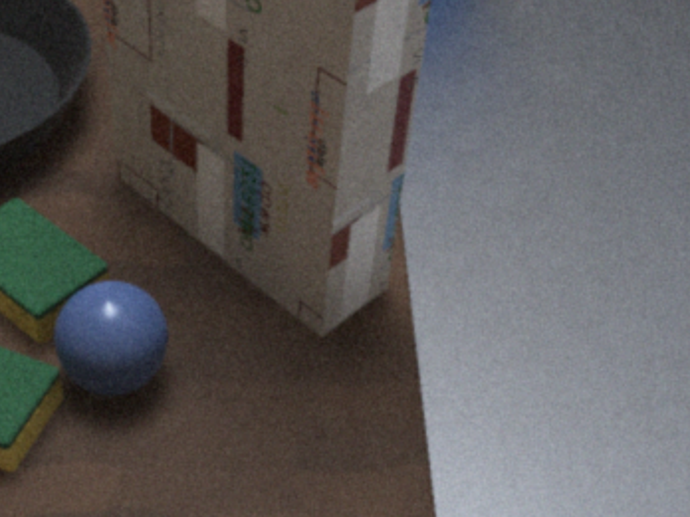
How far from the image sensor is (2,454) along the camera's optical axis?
58.6 cm

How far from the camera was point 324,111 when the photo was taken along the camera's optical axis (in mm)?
571

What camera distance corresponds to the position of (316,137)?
58.6 cm

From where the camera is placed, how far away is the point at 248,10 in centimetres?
57.2

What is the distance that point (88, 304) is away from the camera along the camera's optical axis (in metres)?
0.604

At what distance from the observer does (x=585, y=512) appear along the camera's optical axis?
1568 millimetres

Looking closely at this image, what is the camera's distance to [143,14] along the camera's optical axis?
64.2 centimetres

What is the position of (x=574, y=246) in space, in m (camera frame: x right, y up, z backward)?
(0.372, 0.020, -1.919)

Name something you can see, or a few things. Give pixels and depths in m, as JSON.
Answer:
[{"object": "box", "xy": [264, 4], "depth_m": 0.561}]

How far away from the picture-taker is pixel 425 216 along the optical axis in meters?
1.941

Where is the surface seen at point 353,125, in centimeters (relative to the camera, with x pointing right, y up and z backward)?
(0.4, 6.6, -57.4)
